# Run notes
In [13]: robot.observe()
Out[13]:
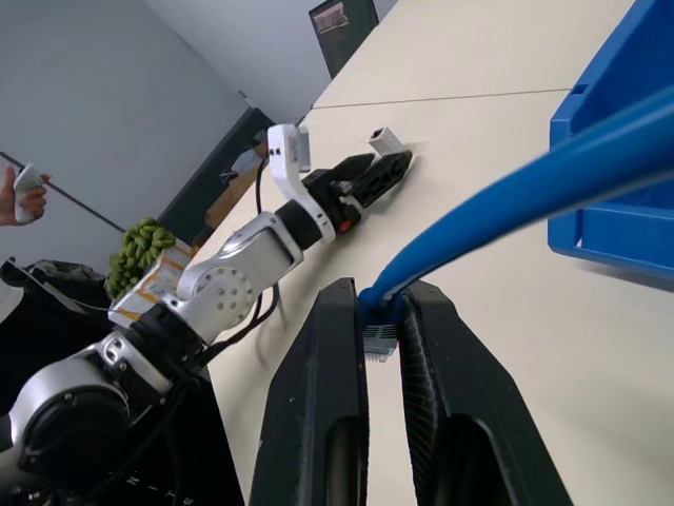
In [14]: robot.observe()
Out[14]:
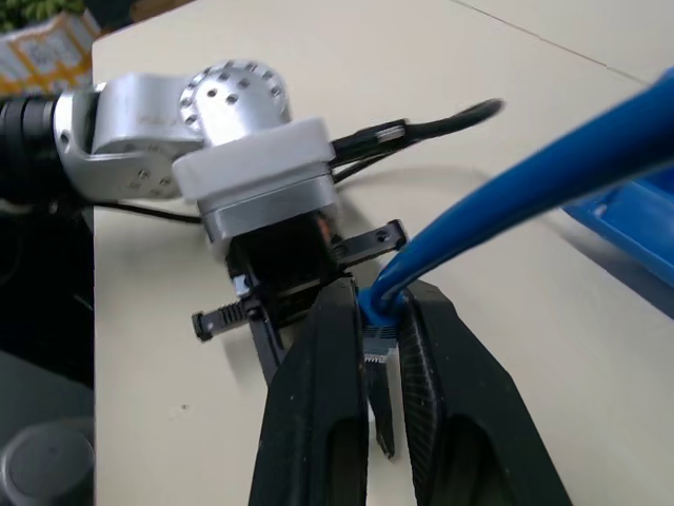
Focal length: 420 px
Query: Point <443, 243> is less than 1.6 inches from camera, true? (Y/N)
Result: N
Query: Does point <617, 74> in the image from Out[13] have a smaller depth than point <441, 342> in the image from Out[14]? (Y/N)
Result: N
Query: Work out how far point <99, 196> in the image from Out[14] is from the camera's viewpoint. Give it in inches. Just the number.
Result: 9.3
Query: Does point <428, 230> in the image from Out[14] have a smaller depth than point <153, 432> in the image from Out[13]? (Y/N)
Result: Y
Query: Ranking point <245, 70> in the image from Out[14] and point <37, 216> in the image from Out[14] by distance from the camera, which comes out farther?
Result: point <37, 216> in the image from Out[14]
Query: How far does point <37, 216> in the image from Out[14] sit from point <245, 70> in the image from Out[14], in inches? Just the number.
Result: 6.7
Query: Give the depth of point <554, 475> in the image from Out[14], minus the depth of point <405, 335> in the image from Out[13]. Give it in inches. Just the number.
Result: -1.0
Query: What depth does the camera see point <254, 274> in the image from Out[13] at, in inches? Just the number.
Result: 14.0
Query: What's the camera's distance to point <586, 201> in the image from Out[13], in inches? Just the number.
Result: 1.9
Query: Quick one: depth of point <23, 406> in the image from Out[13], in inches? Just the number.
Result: 11.0
